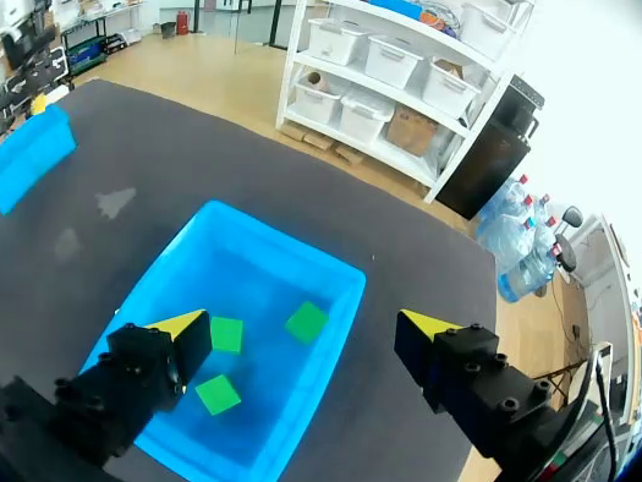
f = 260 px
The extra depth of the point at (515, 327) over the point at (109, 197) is 0.86 m.
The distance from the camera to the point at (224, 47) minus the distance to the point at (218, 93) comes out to 0.64 m.
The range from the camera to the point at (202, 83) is 1.80 m.
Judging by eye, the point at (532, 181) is 1.29 m from the camera.
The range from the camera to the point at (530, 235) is 1.00 m.
